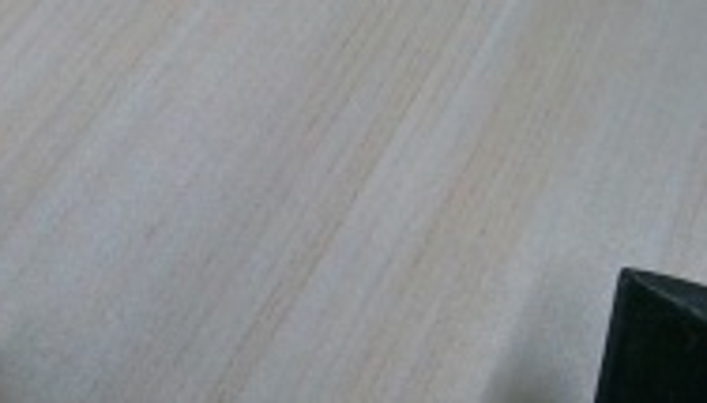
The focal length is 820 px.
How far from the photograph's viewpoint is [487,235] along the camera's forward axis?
12.1cm

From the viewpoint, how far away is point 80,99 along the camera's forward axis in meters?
0.12

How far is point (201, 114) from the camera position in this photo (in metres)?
0.12

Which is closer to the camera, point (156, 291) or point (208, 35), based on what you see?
point (156, 291)

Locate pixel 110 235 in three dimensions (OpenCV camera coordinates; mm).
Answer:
(-34, 5, 110)

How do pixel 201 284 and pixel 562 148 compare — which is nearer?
pixel 201 284

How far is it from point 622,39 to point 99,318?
3.79 inches

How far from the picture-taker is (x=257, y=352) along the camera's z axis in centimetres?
10.5

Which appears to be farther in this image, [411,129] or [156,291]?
[411,129]

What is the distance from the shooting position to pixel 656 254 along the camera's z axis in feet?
0.41

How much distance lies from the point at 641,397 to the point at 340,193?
0.161 ft

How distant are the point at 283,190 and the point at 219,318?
22mm

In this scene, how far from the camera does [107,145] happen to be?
11.8 centimetres

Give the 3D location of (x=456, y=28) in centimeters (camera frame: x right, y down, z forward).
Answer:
(1.6, -2.8, 14.2)

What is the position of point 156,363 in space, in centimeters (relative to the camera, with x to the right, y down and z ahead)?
(-2.5, 2.1, 10.2)

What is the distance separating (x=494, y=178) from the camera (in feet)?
0.41

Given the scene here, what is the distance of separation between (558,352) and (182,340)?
0.162ft

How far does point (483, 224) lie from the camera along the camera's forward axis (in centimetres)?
12.1

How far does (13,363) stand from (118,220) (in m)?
0.03

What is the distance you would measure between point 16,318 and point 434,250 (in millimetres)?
58

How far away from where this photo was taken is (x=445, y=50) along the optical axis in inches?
5.45
